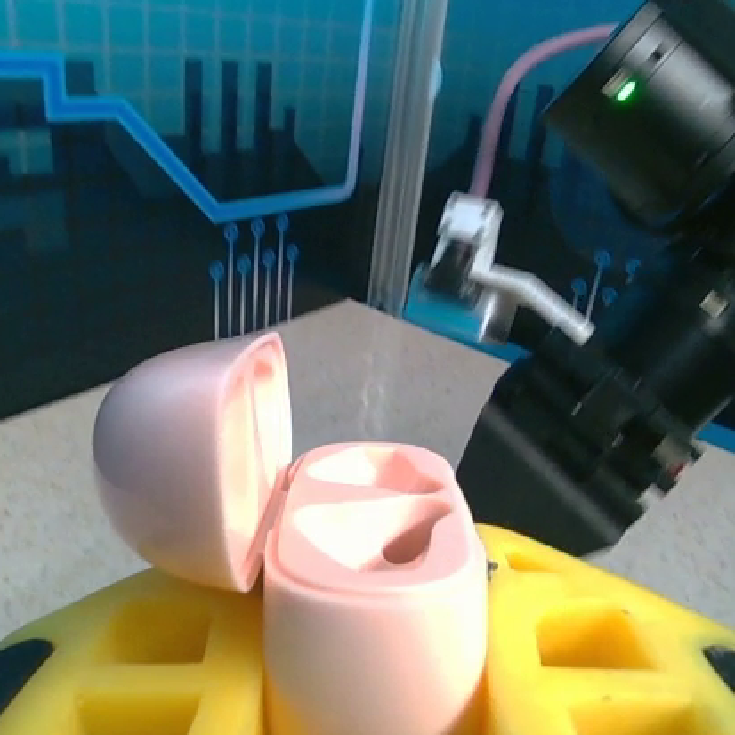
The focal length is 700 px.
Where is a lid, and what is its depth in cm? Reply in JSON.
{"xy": [193, 436], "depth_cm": 6.2}
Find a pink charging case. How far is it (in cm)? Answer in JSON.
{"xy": [362, 543], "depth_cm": 7.0}
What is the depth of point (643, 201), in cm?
25.1
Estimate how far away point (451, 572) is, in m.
0.06
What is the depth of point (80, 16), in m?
0.54
